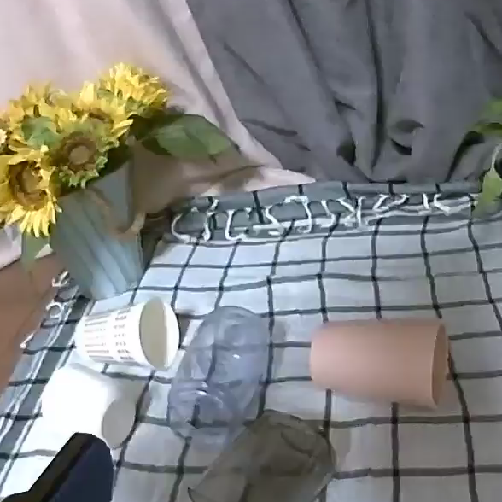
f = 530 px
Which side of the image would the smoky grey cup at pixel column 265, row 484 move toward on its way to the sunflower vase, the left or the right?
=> left
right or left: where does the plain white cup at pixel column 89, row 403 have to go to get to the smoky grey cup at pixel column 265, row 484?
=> right
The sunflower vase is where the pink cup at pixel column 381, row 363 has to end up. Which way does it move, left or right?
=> left
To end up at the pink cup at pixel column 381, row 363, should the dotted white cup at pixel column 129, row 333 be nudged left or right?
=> right
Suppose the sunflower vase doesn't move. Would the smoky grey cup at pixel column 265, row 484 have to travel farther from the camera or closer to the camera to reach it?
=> farther
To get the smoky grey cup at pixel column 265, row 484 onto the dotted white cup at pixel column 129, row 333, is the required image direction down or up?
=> up
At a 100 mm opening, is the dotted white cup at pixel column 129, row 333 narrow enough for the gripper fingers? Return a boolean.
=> true
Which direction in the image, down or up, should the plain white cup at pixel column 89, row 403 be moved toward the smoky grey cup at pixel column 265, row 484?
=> down
